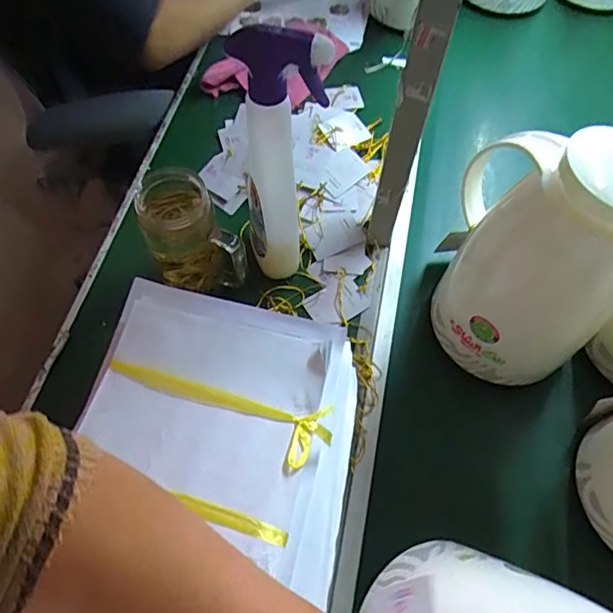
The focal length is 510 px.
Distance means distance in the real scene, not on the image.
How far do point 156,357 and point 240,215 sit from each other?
0.289 m

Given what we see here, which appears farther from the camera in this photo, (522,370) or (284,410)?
(522,370)

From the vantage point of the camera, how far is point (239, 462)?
1.322ft

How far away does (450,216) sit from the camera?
683 mm

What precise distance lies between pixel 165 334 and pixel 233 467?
0.142 metres

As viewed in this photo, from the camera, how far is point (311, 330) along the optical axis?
0.484m

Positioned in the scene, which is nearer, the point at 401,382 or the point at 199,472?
the point at 199,472

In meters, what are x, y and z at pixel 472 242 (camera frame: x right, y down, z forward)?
(0.165, -0.063, 0.504)

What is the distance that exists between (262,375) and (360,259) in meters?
0.245

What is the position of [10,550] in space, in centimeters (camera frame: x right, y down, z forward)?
(-14.3, 11.8, 24.5)

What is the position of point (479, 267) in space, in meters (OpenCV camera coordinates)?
(0.170, -0.038, 0.496)

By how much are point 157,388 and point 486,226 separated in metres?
0.339

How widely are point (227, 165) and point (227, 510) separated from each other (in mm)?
481

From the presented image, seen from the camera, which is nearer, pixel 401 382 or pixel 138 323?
pixel 138 323

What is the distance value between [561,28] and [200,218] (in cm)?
86.4

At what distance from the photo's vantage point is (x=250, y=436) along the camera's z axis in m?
0.416

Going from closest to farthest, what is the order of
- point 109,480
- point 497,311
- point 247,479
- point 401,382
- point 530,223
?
point 109,480 < point 247,479 < point 530,223 < point 497,311 < point 401,382

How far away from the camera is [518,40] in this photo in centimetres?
88.1

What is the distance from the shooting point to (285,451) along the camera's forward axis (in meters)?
0.407

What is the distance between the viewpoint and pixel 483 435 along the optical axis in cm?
54.1

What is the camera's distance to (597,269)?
0.412m

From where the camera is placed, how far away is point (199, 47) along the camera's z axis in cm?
81.1

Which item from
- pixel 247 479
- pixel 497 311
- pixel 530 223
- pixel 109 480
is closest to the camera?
pixel 109 480
